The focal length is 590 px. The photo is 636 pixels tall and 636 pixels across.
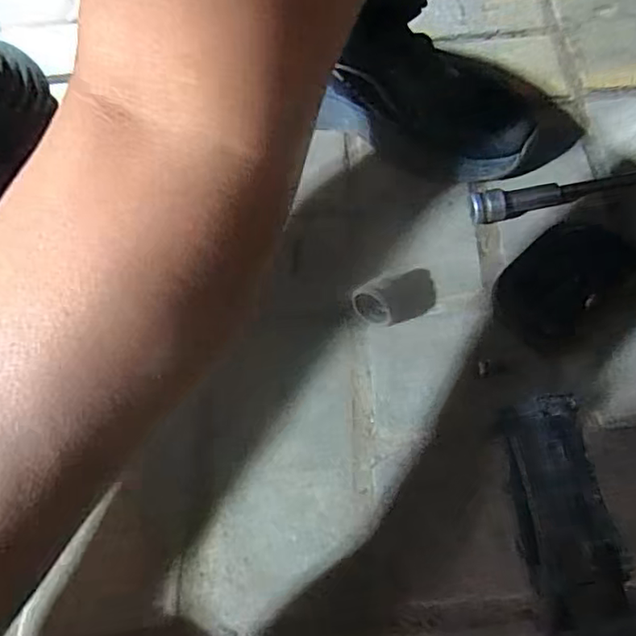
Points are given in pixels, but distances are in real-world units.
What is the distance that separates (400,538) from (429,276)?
0.19 m

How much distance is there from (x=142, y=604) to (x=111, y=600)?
1.8cm

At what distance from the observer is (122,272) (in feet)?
0.64

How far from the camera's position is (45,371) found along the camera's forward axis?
19.1 centimetres

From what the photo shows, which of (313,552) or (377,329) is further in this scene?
(377,329)

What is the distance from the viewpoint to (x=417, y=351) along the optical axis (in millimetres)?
402

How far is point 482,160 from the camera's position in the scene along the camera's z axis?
0.45 m

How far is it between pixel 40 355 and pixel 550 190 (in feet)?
1.22

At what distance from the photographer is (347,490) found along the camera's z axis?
1.184 ft

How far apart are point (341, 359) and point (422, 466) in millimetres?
95

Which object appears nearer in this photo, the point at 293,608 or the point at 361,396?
the point at 293,608

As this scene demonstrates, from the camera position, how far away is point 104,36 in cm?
19.9

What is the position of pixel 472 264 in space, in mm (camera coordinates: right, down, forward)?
(116, -39, 429)

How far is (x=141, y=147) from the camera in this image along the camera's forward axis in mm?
198

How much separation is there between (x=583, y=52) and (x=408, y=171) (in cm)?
22.7

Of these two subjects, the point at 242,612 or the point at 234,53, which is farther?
the point at 242,612

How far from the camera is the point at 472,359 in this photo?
38.5cm

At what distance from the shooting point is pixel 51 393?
19.1 cm

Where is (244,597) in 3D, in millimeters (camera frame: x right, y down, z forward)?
(-39, 156, 339)

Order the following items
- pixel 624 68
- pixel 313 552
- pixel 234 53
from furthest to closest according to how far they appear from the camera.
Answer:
pixel 624 68, pixel 313 552, pixel 234 53

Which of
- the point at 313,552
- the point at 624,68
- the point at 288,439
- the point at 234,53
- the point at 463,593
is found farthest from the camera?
the point at 624,68

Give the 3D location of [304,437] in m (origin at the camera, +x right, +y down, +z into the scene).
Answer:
(-0.007, 0.077, 0.387)

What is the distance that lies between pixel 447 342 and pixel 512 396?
0.203 feet
